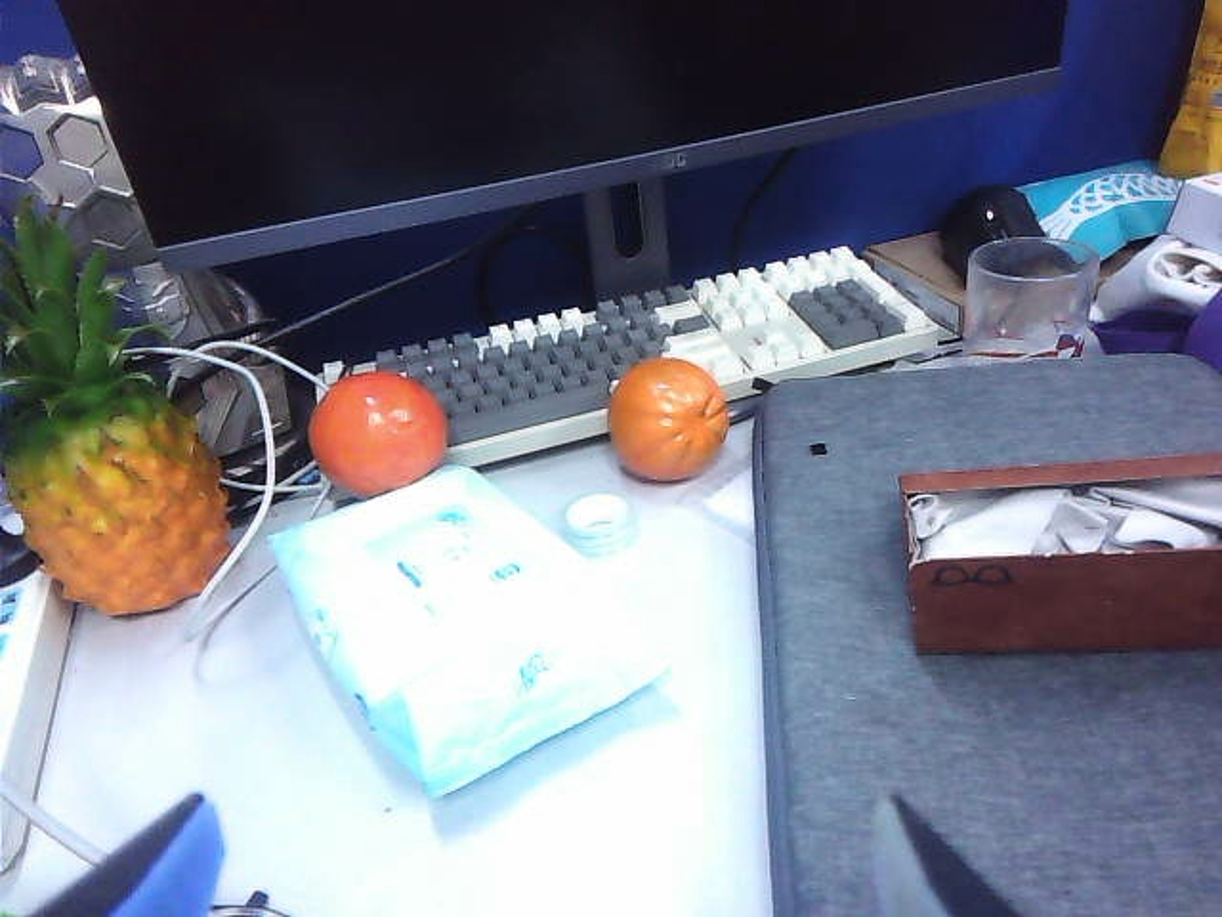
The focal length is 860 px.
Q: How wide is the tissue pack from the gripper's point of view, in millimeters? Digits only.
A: 127
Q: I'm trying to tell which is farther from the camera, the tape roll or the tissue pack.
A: tape roll
